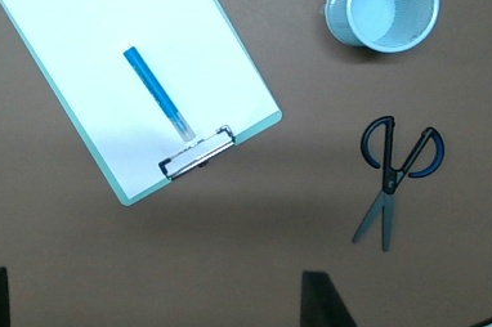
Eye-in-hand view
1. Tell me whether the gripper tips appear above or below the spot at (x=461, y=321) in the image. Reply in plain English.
In the image, the gripper tips are above the spot at (x=461, y=321).
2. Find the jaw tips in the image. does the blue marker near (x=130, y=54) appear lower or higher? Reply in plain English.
In the image, the blue marker near (x=130, y=54) appears higher than the jaw tips.
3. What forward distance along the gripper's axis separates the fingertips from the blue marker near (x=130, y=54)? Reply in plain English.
That'd be 423 mm.
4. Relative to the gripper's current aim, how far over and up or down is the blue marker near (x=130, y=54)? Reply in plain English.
It needs 56 mm left and 67 mm up.
